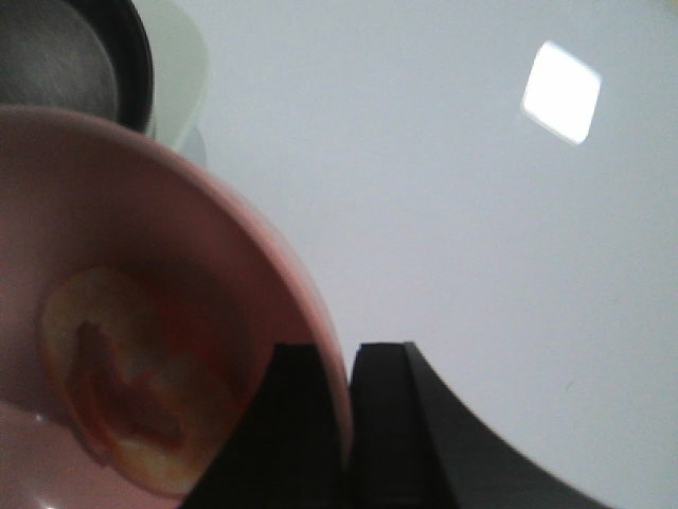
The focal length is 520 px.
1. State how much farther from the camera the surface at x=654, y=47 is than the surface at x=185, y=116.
27.3 cm
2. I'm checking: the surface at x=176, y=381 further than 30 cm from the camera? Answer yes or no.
no
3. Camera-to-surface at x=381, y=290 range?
37.3 cm
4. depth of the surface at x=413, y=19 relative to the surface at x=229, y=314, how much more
28.6 cm
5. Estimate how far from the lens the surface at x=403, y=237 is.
39.1 cm
